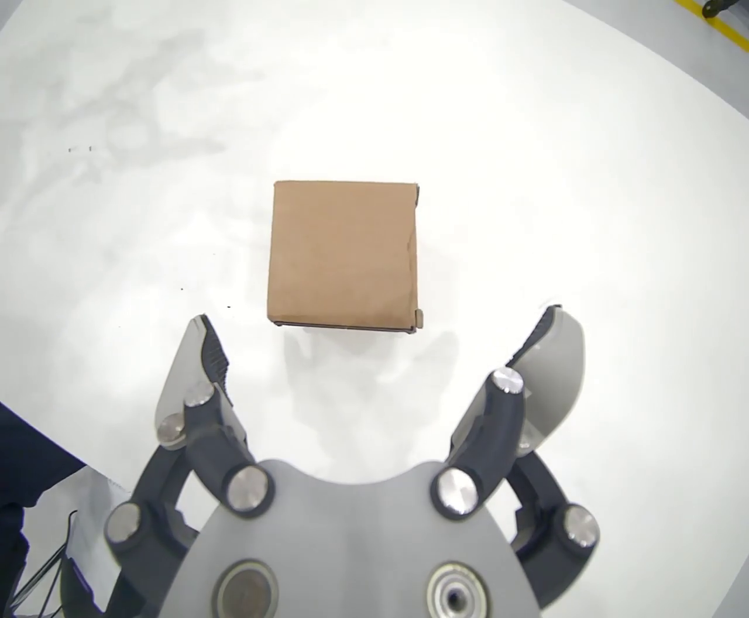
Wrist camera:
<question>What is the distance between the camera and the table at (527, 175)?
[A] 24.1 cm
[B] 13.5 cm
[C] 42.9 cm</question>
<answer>A</answer>
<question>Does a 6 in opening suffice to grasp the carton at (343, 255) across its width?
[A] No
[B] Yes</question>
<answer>B</answer>
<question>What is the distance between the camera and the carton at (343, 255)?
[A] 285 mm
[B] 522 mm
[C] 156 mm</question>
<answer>C</answer>
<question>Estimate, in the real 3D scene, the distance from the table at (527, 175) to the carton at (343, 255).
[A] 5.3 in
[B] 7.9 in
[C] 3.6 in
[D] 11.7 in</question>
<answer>B</answer>
